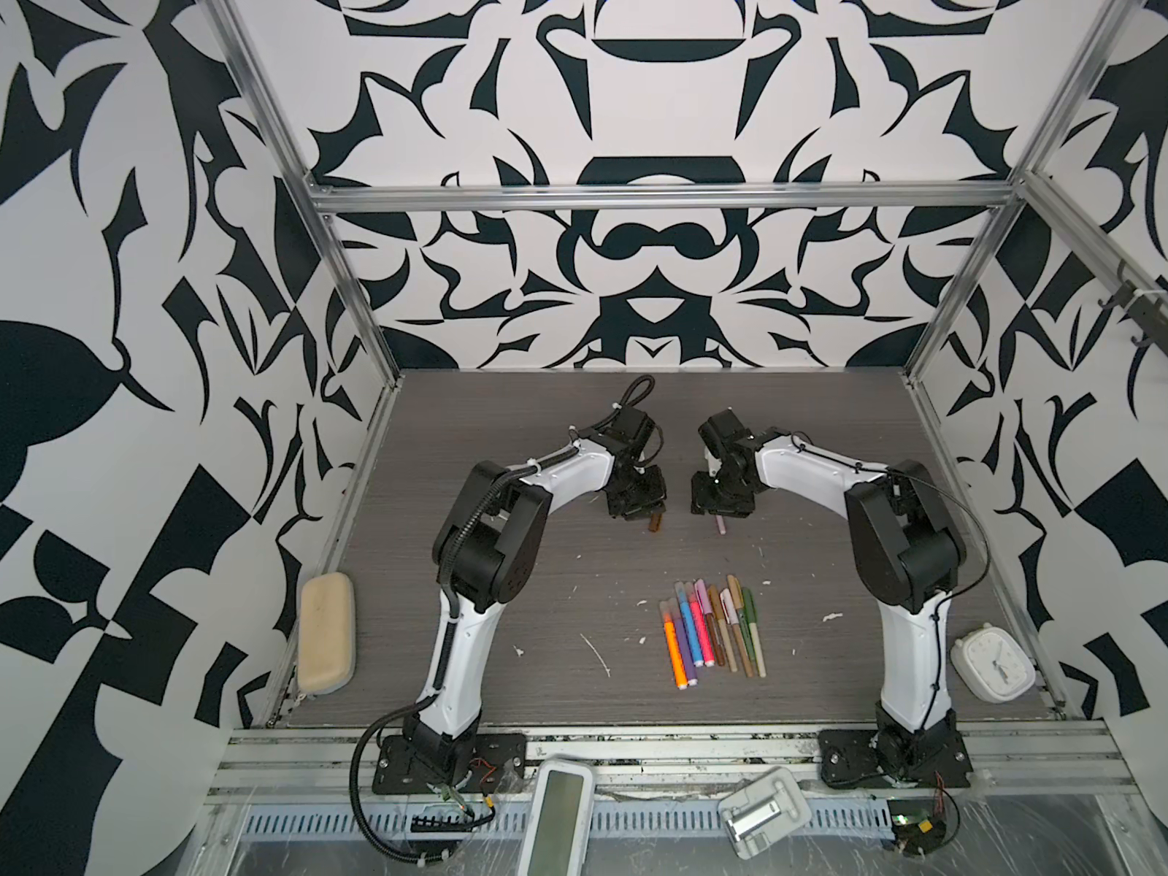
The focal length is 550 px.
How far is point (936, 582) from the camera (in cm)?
55.9
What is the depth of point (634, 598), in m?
0.90
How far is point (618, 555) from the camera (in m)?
0.95
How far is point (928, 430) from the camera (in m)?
1.18
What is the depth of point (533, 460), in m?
0.62
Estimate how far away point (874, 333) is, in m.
1.21
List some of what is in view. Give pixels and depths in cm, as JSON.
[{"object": "purple highlighter pen", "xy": [685, 651], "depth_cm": 84.0}, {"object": "orange highlighter pen", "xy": [674, 651], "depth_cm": 84.1}]
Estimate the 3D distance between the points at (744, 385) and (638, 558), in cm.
50.9
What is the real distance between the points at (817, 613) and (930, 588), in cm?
35.1
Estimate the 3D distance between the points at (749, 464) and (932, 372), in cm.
71.2
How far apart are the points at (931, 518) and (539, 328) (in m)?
0.86
